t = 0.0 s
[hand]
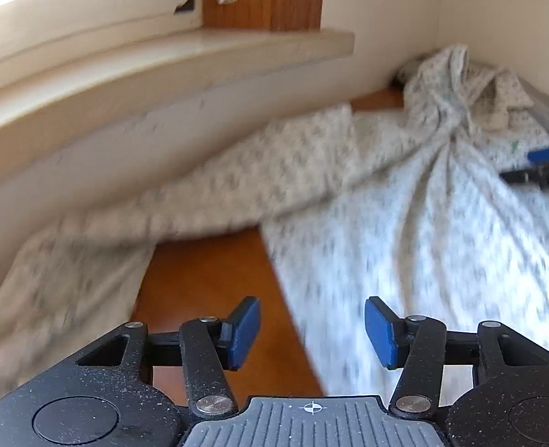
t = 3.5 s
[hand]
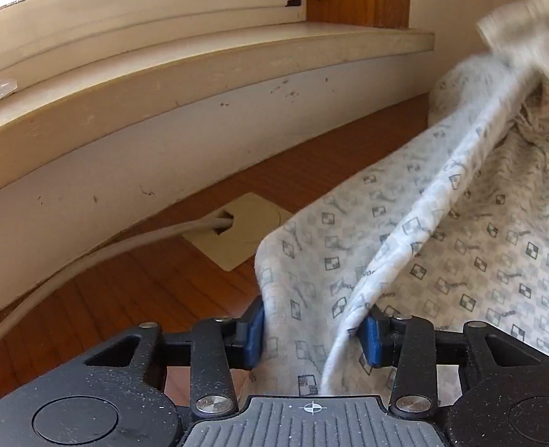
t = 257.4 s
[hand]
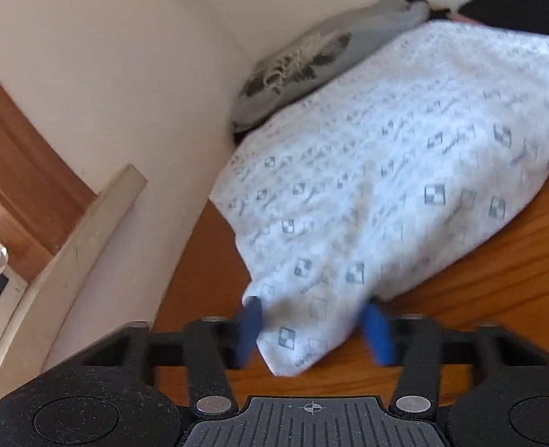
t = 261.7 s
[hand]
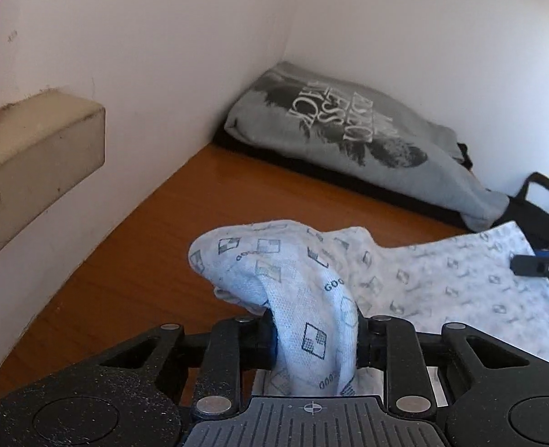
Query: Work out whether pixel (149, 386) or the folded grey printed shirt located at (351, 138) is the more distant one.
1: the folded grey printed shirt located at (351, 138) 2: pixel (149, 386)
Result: 1: the folded grey printed shirt located at (351, 138)
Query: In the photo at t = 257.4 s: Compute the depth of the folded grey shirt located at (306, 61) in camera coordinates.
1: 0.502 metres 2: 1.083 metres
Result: 1: 0.502 metres
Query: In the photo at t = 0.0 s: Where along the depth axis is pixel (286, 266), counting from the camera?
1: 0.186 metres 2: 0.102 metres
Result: 1: 0.186 metres
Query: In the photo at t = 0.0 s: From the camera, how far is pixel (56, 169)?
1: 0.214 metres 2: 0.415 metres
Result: 1: 0.214 metres
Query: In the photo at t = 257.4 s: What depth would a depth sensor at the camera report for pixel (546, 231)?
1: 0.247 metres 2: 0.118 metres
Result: 2: 0.118 metres
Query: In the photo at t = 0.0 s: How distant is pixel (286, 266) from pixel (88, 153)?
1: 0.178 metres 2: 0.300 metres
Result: 1: 0.178 metres
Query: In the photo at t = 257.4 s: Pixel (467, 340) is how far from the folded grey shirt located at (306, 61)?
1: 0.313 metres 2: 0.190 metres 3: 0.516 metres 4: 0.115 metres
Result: 3: 0.516 metres
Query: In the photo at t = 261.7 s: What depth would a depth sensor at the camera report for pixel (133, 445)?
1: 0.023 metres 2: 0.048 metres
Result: 2: 0.048 metres
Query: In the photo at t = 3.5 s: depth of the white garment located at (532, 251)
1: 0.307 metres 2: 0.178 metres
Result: 2: 0.178 metres
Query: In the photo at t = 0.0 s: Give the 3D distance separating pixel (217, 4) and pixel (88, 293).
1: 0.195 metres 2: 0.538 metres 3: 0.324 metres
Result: 3: 0.324 metres
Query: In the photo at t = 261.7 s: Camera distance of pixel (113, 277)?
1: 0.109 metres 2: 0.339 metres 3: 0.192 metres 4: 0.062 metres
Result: 3: 0.192 metres
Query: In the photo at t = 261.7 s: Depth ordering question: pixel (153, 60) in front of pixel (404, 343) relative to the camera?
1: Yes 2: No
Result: 2: No
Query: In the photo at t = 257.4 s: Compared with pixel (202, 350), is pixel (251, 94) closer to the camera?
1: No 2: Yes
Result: 1: No
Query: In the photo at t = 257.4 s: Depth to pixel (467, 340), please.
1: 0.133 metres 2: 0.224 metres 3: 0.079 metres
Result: 3: 0.079 metres
